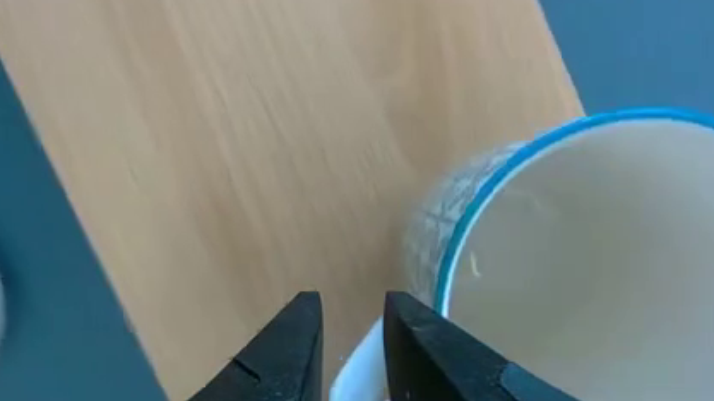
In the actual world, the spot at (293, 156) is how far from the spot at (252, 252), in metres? about 0.041 metres
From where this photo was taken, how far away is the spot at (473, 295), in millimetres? about 215 millimetres
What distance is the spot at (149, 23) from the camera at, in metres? about 0.212 metres
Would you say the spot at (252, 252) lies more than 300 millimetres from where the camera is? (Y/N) N
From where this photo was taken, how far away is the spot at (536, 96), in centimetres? about 22.7 centimetres
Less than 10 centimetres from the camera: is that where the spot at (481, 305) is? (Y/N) N
